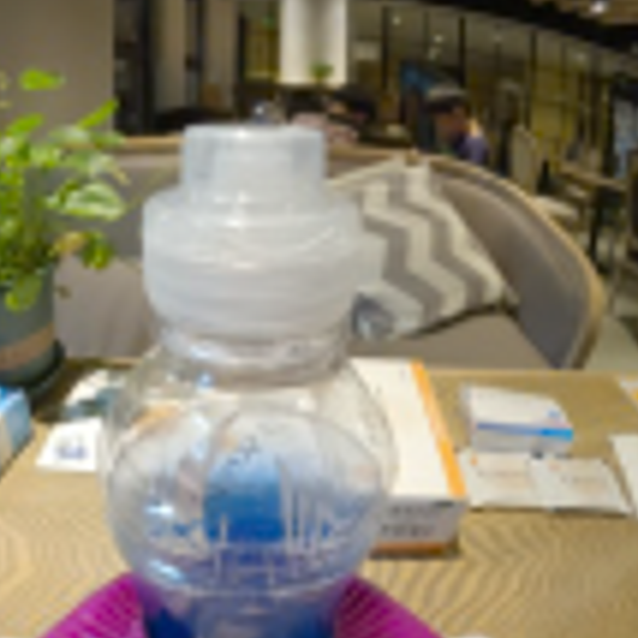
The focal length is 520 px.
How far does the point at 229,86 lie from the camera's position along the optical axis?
18.472 ft

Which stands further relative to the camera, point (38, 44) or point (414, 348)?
point (38, 44)

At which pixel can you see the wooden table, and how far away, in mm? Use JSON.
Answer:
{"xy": [527, 587], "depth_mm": 281}

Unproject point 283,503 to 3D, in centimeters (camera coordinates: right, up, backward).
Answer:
(-0.5, -3.1, -8.3)

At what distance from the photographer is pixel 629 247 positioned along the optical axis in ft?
8.965

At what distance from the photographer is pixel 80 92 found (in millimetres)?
2618

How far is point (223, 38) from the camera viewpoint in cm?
544.2

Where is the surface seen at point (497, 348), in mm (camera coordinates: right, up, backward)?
(387, -57, -1077)

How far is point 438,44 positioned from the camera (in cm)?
549.6

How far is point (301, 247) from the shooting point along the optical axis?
7.9 cm

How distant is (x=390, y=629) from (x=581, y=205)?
5336 millimetres

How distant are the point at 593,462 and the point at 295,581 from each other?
16.12 inches

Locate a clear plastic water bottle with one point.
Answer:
(247,479)

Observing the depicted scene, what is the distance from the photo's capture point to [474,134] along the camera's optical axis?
8.030ft

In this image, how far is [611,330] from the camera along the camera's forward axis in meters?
2.685

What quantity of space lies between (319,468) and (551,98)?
22.848ft

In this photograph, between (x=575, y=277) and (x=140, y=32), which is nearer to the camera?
(x=575, y=277)

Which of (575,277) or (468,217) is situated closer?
(575,277)

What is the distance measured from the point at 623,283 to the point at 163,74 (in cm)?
426.5
